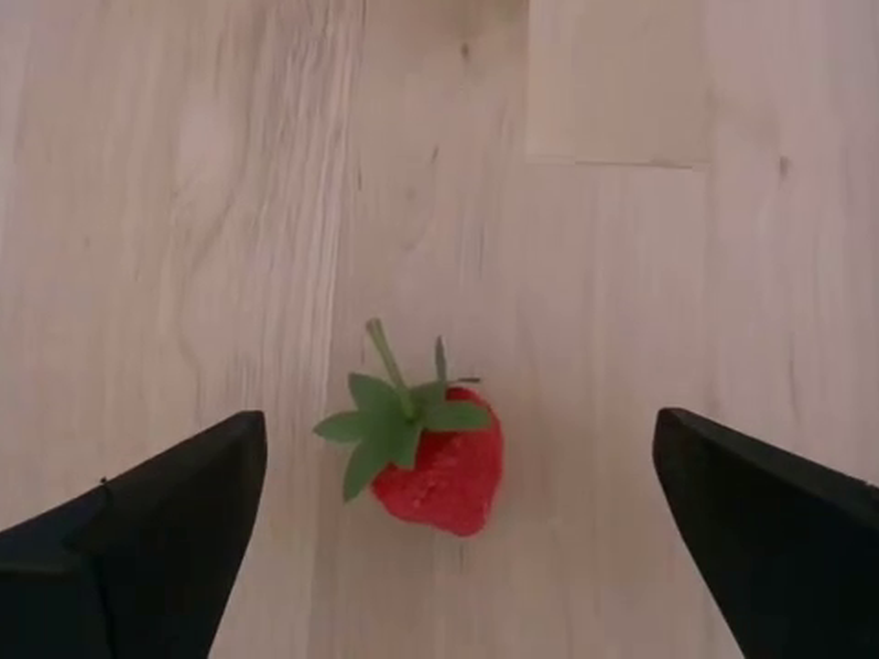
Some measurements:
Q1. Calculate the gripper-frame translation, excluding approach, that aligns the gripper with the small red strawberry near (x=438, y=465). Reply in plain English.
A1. 3 millimeters left and 10 millimeters down, roughly.

